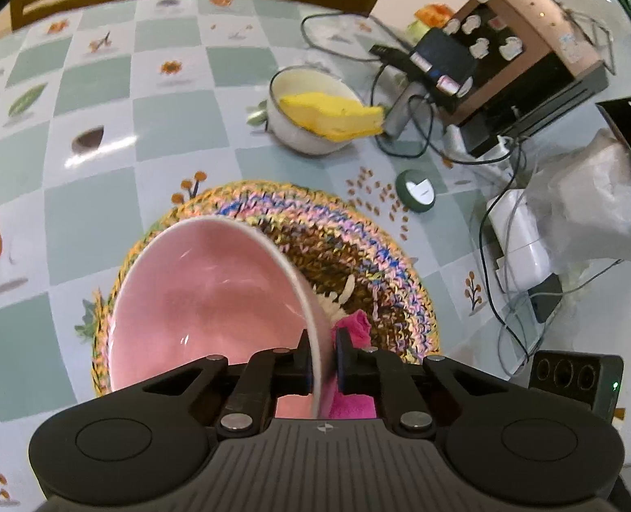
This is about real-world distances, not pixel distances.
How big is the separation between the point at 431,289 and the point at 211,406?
13.01 inches

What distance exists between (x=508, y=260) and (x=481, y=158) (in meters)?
0.195

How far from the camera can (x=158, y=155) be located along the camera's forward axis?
0.266 m

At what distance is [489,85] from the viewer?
394 millimetres

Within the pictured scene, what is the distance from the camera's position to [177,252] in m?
0.156

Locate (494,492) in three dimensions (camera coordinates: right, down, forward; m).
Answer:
(0.030, 0.040, 0.033)

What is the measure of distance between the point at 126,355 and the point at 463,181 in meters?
0.524

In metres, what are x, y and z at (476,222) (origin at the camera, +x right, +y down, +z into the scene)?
(0.262, -0.055, 0.449)

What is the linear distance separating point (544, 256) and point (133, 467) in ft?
1.640

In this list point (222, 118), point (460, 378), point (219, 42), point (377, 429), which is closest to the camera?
point (377, 429)

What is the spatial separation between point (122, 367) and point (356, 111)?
0.284m

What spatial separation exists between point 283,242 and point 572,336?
71.8 centimetres

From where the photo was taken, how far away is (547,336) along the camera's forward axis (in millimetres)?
461

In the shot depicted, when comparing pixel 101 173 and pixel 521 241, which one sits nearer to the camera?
pixel 101 173

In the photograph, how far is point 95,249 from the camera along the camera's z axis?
21.5 centimetres

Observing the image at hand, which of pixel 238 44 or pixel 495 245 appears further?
pixel 495 245

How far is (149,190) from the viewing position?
9.93 inches

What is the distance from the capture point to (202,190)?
276mm

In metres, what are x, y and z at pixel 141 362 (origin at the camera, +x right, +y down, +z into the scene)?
(-0.100, 0.060, 0.146)

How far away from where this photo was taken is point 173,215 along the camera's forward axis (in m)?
0.251

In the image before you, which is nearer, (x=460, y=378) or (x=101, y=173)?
(x=460, y=378)

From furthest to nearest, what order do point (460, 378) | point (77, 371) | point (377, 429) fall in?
point (77, 371) → point (460, 378) → point (377, 429)

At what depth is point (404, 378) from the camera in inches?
3.10
